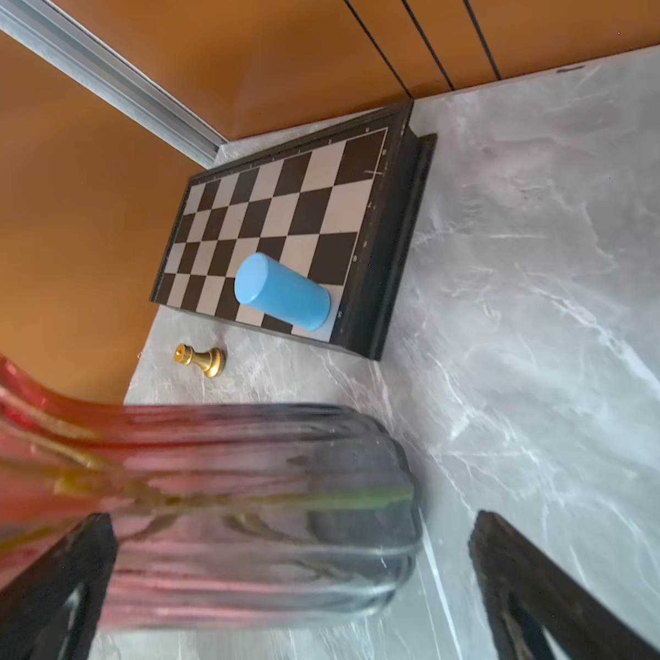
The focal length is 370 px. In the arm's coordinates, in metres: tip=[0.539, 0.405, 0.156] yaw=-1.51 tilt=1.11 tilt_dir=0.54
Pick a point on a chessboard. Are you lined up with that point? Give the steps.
Chessboard: pixel (316, 202)
Where the gripper would land if it went straight down: (480, 526)
Error right in the image ≈ -0.062 m
Error up in the image ≈ 0.202 m
Image right, in the arm's axes = (cos(yaw), sin(yaw)) = (cos(-1.51), sin(-1.51)) = (0.061, -0.998)
Image up, in the arm's axes = (-sin(yaw), cos(yaw)) = (0.998, 0.061)
Move = error right × image right + error up × image up = -0.062 × (0.061, -0.998) + 0.202 × (0.998, 0.061) = (0.198, 0.074) m
New position = tip + move = (0.539, 0.405) + (0.198, 0.074) = (0.737, 0.479) m
Distance to move = √(0.198² + 0.074²) = 0.211 m
Lined up (within 0.02 m)? 0.211 ≥ 0.02, so no
